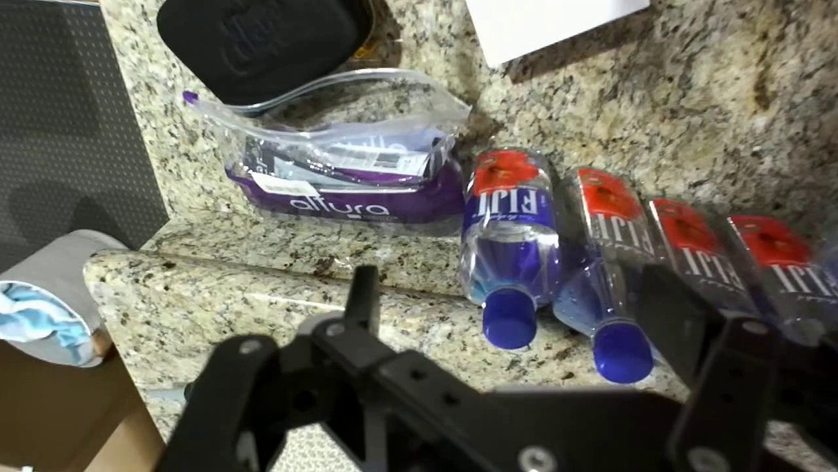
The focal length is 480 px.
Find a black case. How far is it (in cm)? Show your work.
Pixel: (262, 46)
Edges: (173, 53), (355, 53)
Apparent span = 355 - 173 = 182 px
Physical span ≈ 13.0 cm
Distance = focal length · physical span / apparent span = 480 · 13.0 / 182 = 34.3 cm
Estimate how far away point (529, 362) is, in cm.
37.5
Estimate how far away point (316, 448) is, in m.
0.498
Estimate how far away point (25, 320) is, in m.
1.463
